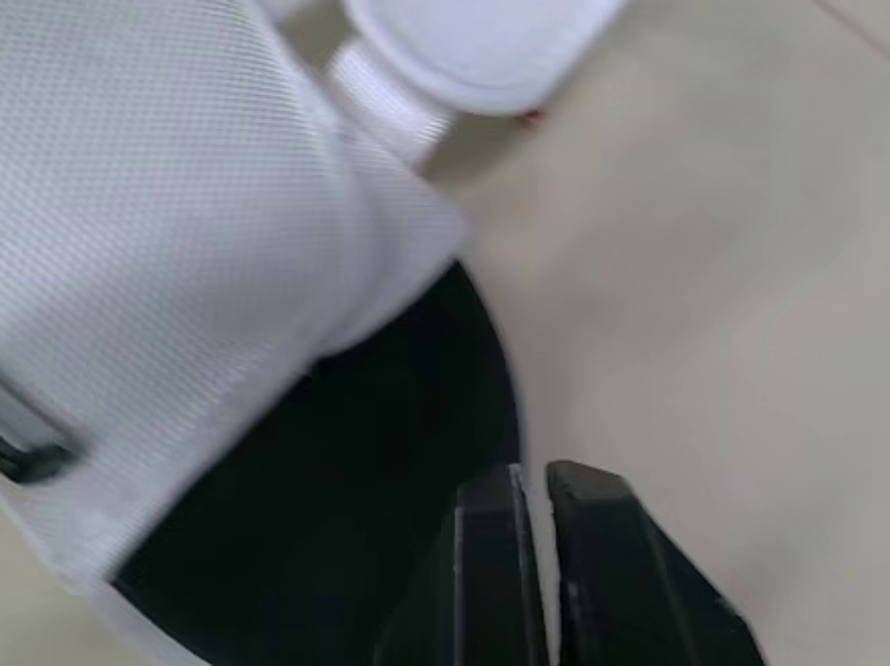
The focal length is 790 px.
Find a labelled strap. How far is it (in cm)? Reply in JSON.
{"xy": [407, 121], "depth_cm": 14.7}
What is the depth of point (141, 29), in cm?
12.0
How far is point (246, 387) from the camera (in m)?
0.12
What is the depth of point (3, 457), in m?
0.10
